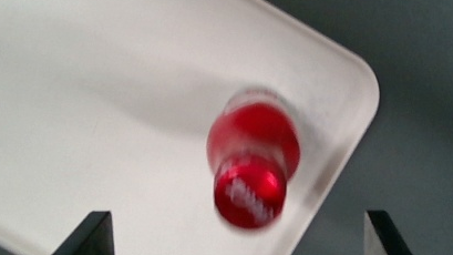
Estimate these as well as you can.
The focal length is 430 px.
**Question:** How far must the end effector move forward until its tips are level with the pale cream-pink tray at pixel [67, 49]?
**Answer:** approx. 0.187 m

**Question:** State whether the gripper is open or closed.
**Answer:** The gripper is open, with its two dark fingers spread apart at the bottom edge.

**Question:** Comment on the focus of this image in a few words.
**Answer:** Soft and slightly blurry.

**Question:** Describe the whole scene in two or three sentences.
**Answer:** A small bottle with a red cap and red label stands in a pale, off-white tray, seen from above. The tray has rounded corners and rests on a dark grey surface. Two dark gripper fingertips show at the lower left and lower right of the view.

